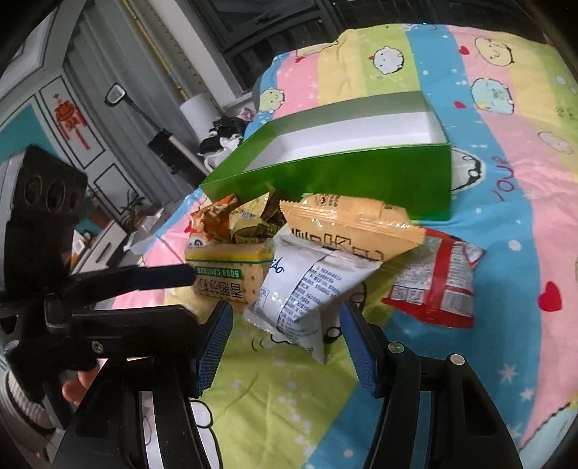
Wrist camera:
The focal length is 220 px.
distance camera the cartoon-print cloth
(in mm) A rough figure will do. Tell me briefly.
101 millimeters.
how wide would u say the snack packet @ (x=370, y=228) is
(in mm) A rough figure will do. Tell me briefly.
roughly 30 millimeters
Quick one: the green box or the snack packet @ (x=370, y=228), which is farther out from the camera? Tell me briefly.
My answer is the green box.
